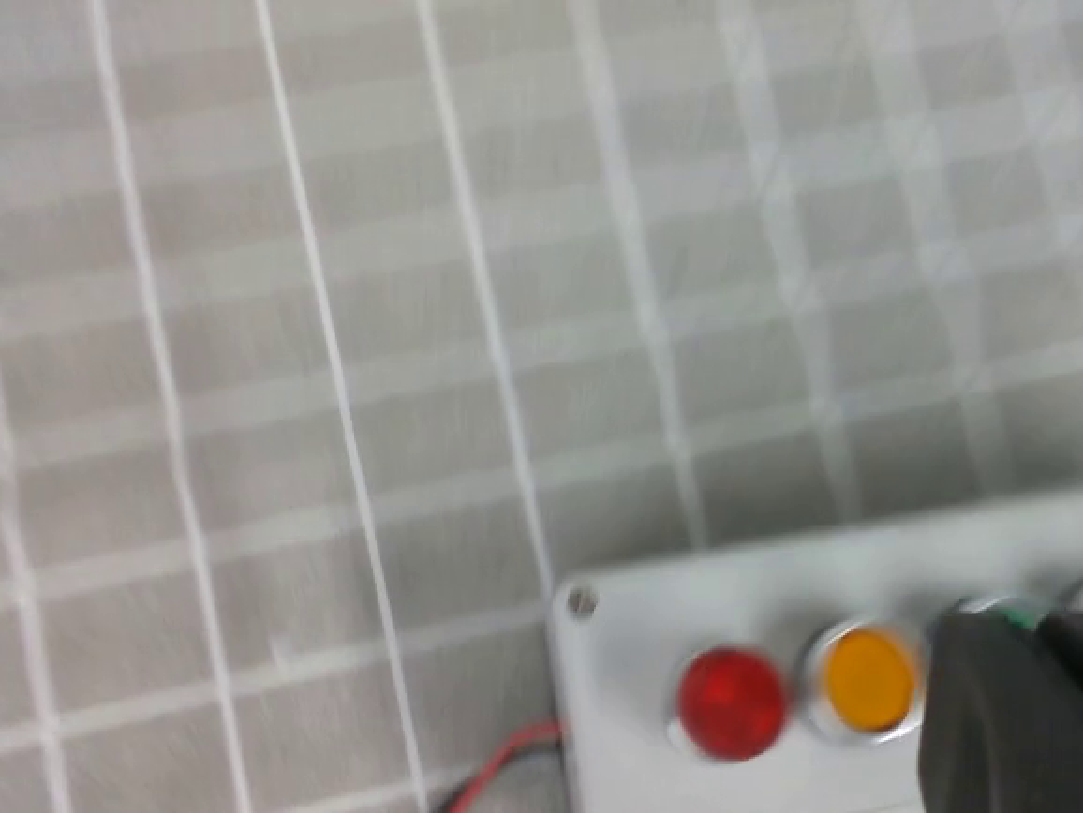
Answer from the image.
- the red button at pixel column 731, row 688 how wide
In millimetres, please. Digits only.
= 26
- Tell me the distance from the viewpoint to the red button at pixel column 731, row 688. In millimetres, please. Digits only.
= 276
